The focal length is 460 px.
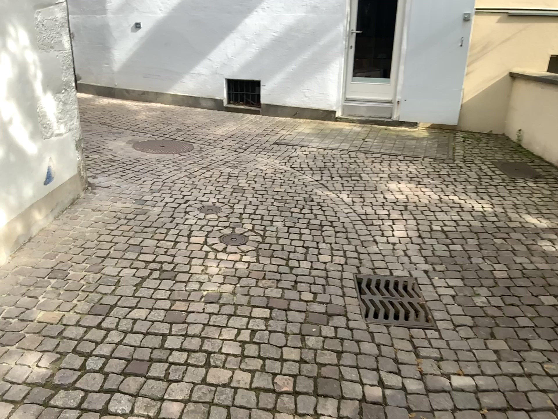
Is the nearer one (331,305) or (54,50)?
(331,305)

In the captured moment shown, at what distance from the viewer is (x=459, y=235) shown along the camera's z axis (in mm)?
3551

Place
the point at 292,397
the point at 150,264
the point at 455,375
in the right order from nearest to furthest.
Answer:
the point at 292,397
the point at 455,375
the point at 150,264

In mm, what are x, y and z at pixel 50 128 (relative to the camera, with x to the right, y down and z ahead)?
(-1598, -577, 3311)

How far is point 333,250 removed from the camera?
3.28 metres

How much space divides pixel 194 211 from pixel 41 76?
4.78 ft

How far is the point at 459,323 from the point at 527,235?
1436 millimetres

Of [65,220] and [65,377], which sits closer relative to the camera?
[65,377]

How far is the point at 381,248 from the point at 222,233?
1.17 m

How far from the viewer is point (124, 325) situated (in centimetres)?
233

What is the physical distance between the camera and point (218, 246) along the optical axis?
3.23 m

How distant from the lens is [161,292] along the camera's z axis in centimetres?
264

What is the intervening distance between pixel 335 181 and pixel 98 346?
10.2ft

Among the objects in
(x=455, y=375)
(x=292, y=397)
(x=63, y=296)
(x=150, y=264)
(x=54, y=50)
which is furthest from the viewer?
(x=54, y=50)

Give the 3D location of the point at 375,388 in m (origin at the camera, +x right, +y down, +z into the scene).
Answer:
(0.44, 0.77, 2.02)

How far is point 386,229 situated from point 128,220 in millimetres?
2004

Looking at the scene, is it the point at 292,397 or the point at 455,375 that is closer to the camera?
the point at 292,397

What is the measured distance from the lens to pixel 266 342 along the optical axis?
227 centimetres

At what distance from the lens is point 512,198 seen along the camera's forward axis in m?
4.27

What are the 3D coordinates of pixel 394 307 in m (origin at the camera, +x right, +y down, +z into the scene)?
(0.69, 0.56, 2.65)

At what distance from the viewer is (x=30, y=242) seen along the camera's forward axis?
3.09 metres

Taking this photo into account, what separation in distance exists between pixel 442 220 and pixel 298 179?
1521 millimetres

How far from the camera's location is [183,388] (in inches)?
76.7
